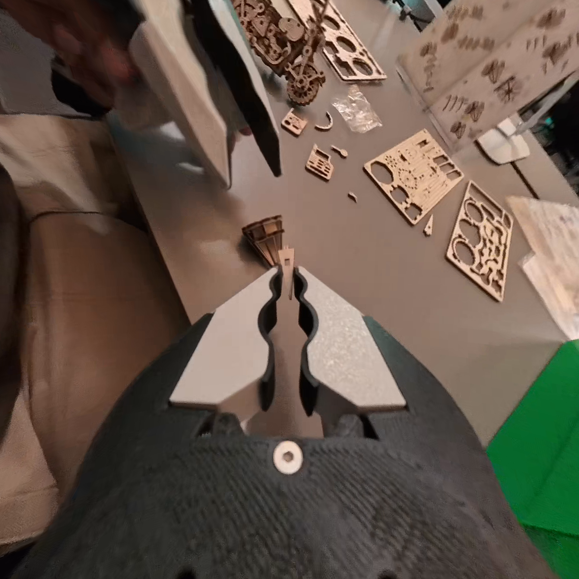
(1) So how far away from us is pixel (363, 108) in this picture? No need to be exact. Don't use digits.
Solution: Thirty-one centimetres
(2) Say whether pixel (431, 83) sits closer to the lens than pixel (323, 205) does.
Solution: No
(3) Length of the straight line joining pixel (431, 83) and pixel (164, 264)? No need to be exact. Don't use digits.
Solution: Forty-six centimetres
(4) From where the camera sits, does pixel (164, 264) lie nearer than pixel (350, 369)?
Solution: No
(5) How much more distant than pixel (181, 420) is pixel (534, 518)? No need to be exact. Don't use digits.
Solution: Eight centimetres
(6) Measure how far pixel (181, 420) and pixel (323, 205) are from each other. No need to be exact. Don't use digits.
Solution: Twenty-two centimetres
